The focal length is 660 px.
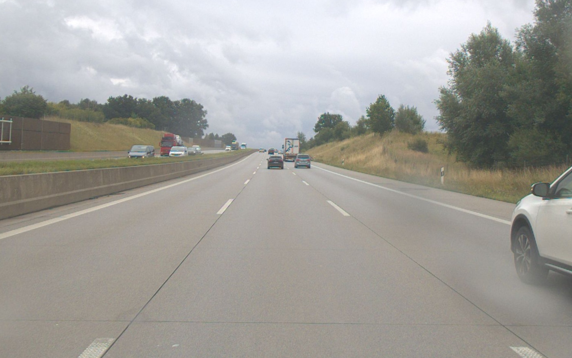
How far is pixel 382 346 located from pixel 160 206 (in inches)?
589

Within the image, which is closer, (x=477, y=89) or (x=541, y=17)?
(x=541, y=17)

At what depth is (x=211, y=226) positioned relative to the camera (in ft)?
47.5

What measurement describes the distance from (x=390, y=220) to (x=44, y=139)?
66944 millimetres

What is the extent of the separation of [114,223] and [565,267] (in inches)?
403

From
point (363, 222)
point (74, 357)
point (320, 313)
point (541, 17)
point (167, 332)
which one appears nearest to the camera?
point (74, 357)

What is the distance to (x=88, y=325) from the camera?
5.98 metres

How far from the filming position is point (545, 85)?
4667 centimetres

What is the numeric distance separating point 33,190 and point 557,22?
36050 millimetres

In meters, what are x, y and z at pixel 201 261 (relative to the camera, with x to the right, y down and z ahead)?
(-1.24, 1.15, 9.65)

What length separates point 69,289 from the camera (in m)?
7.55

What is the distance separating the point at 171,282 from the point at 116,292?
2.89ft

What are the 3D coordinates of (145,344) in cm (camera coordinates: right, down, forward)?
(-115, 129, 542)

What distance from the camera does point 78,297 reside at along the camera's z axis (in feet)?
23.5

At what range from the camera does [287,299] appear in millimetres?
7180

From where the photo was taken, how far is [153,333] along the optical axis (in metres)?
5.74

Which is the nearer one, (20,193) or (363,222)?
(363,222)

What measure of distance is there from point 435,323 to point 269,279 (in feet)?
8.87

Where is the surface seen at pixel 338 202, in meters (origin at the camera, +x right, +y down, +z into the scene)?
(1.79, 0.77, 22.50)

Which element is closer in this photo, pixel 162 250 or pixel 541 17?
pixel 162 250

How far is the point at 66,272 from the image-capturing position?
8.59 m

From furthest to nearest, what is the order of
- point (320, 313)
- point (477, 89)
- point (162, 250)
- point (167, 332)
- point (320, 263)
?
point (477, 89), point (162, 250), point (320, 263), point (320, 313), point (167, 332)

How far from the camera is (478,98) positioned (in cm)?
5213
